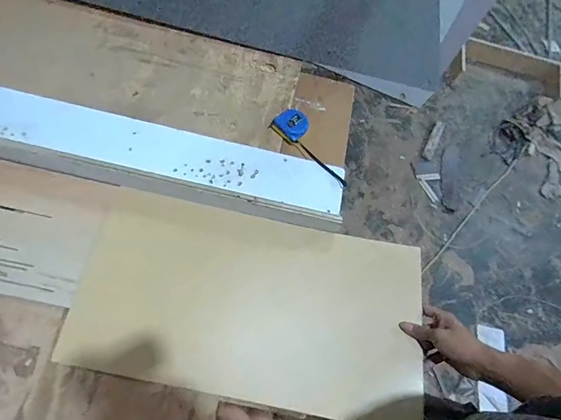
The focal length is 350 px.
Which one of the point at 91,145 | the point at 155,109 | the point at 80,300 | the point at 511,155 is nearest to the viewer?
the point at 80,300

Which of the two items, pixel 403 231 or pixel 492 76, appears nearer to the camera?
pixel 403 231

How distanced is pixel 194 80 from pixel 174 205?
0.304m

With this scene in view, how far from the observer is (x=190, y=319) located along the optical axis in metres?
0.691

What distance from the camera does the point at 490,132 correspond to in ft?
6.701

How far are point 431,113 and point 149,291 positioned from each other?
1.865m

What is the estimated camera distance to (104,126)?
69.2cm

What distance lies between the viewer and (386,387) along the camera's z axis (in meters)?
0.640

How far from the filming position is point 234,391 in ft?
2.199

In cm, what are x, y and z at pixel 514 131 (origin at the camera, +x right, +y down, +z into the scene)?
(135.7, -45.7, 204.9)

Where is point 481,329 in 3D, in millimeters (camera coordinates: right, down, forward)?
(872, 519, 1535)

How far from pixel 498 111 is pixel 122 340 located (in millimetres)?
2286

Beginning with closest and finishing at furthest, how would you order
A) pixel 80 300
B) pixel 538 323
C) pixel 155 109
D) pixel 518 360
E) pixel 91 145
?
pixel 518 360 → pixel 80 300 → pixel 91 145 → pixel 155 109 → pixel 538 323

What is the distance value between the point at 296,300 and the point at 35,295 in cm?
45.4

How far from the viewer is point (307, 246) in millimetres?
713

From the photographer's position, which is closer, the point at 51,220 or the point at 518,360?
the point at 518,360

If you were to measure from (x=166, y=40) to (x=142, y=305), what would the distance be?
0.607 meters

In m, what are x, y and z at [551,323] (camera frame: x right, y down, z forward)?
(1.206, 0.505, 1.572)

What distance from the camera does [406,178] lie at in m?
1.787

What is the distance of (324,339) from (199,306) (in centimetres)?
25.5

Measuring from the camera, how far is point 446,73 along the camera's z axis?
1.983 m

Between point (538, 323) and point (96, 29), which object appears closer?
point (96, 29)

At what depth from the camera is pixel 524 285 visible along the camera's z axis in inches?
64.88
